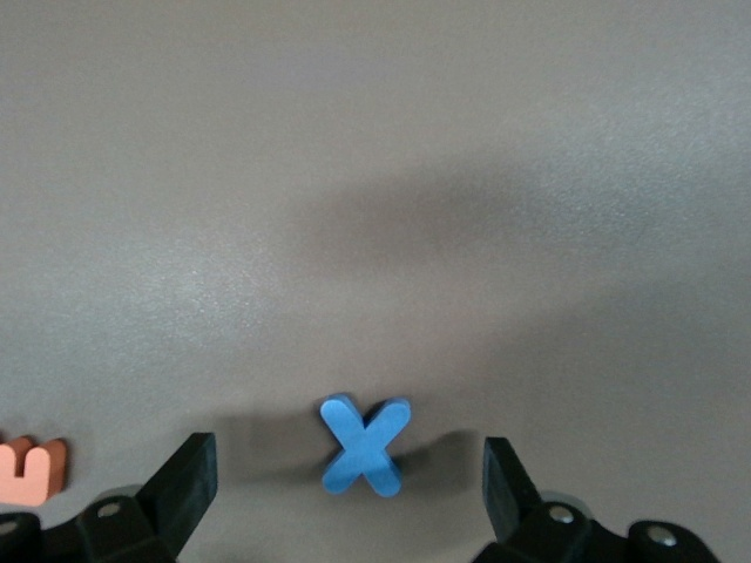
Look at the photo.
Input: How far must the fingertips go to be at the orange letter near (29, 470)? (Unit: inches)
Output: 4.2 inches.
